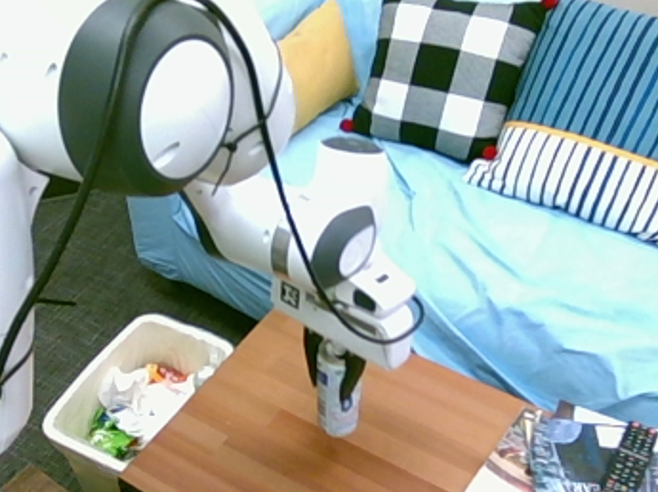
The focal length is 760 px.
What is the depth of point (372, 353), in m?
0.90
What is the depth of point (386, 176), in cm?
80.8
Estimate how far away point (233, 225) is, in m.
0.78
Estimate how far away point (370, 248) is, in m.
0.80
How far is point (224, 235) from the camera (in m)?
0.78
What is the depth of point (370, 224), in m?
0.77
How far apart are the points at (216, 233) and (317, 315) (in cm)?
20.9
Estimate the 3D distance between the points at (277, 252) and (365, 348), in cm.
20.3
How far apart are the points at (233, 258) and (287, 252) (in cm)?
7.4
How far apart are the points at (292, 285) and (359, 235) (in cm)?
20.7
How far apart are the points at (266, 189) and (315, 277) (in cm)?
10.7
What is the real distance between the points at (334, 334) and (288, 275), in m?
0.18
